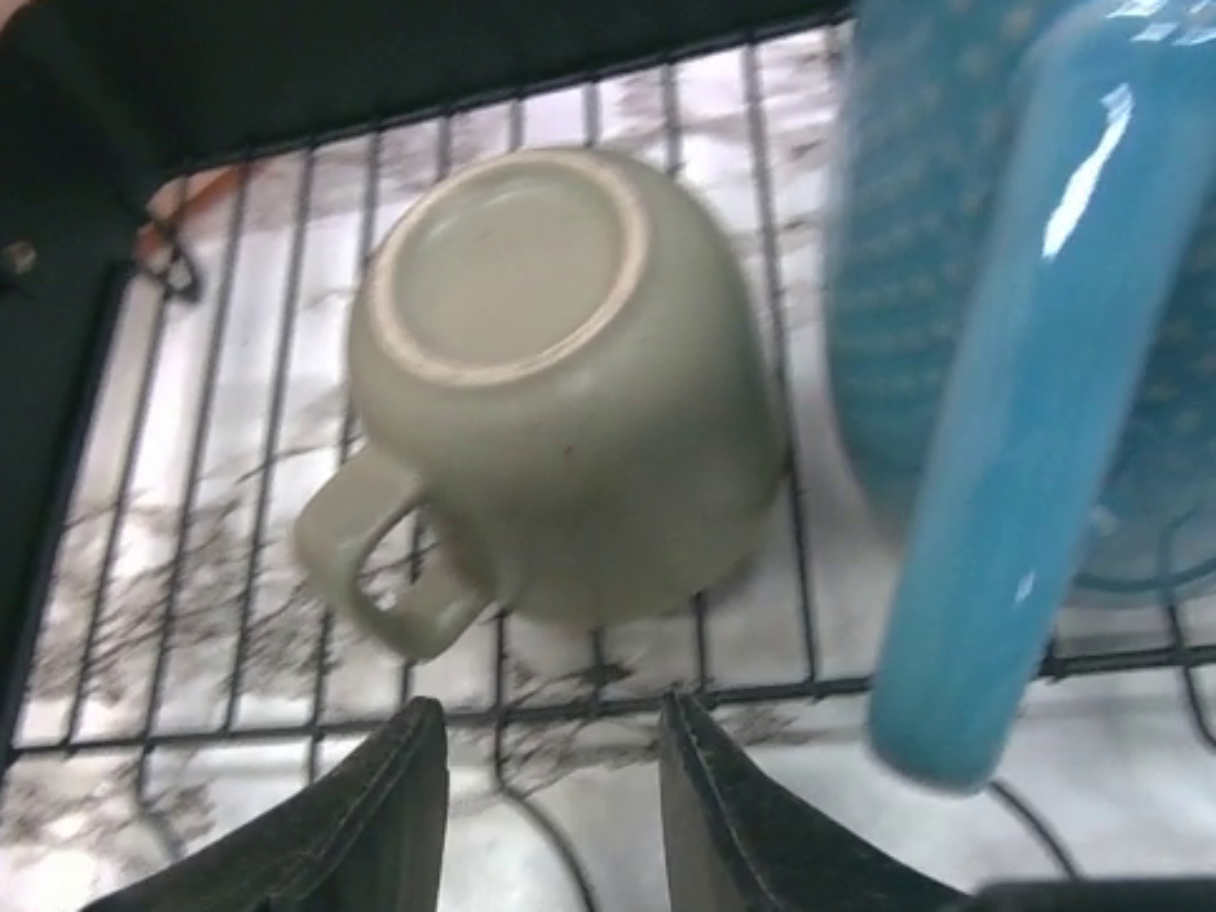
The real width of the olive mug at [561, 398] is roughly 5.8cm.
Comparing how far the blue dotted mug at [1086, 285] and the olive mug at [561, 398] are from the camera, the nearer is the blue dotted mug.
